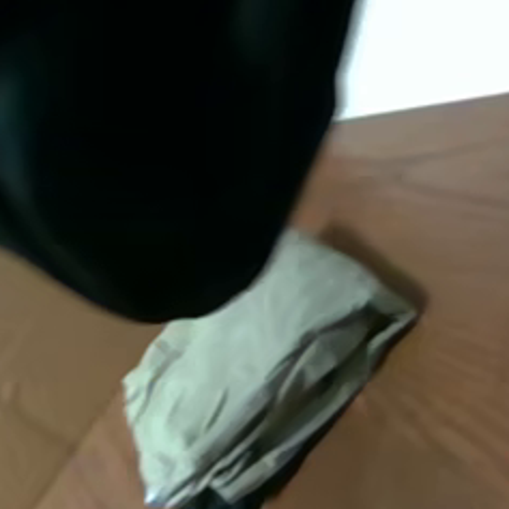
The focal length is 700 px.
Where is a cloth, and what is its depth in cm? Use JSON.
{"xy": [250, 372], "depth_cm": 59.4}
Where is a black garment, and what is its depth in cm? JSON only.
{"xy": [16, 18], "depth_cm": 9.8}
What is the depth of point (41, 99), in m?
0.10
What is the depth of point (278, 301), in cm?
63.6
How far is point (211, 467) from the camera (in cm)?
57.8
